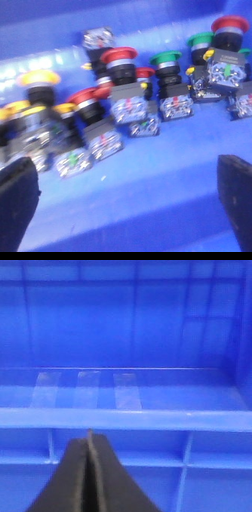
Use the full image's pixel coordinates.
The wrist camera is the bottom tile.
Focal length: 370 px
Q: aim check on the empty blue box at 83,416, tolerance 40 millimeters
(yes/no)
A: Yes
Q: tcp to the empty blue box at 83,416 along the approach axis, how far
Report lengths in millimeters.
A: 65 millimeters.
